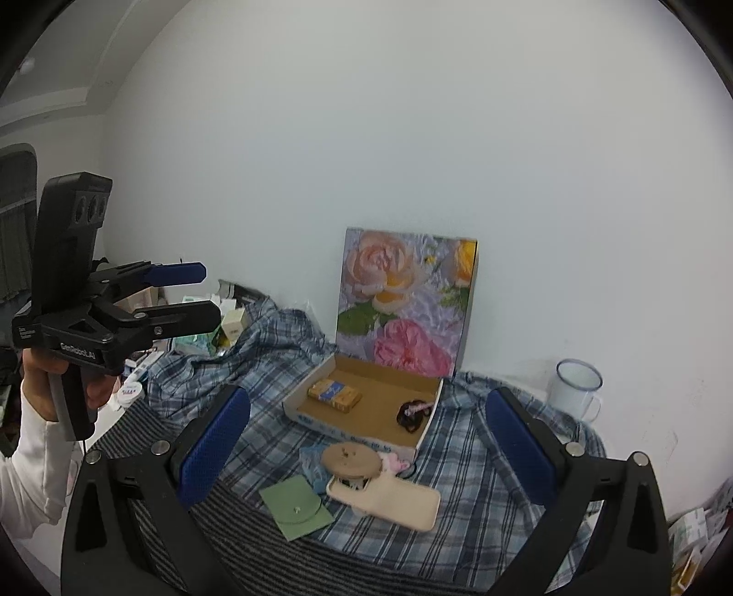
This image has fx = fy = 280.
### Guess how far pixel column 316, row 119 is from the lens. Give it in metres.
The depth is 0.584 metres.

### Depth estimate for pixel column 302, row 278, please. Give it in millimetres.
Roughly 750 millimetres from the viewpoint.

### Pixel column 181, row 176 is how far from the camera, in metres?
Close to 0.894 metres.

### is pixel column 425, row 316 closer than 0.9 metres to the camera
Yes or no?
yes

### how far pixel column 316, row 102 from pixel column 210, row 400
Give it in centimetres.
Close to 72.8 centimetres.

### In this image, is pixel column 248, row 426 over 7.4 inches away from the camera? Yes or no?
yes

